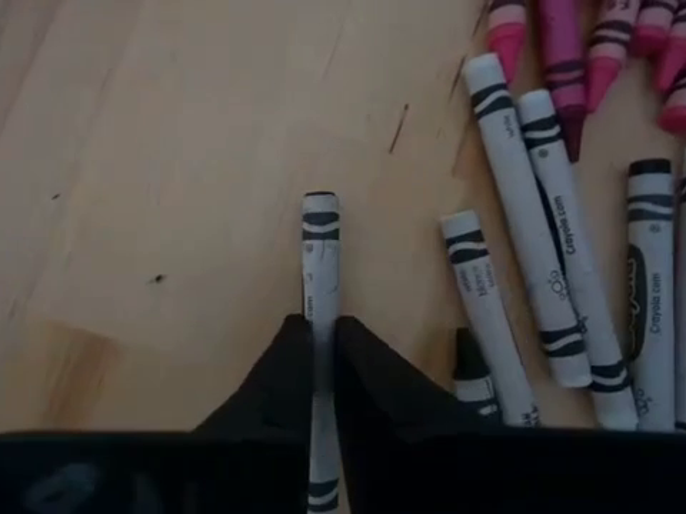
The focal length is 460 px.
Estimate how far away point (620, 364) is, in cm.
10.7
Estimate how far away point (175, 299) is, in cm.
11.1
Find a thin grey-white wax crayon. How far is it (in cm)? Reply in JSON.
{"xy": [492, 100], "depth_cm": 11.1}
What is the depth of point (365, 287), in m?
0.113
